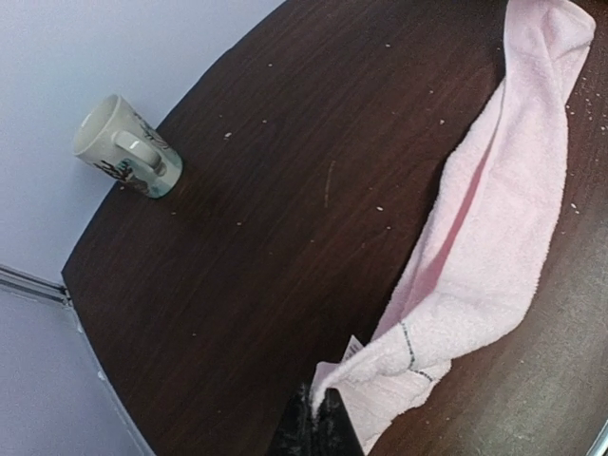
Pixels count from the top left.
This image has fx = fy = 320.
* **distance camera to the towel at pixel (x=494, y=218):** 24 cm
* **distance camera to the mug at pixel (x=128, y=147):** 29 cm
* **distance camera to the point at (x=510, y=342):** 22 cm
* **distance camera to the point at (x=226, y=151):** 40 cm
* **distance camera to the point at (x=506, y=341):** 22 cm
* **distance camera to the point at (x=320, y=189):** 33 cm
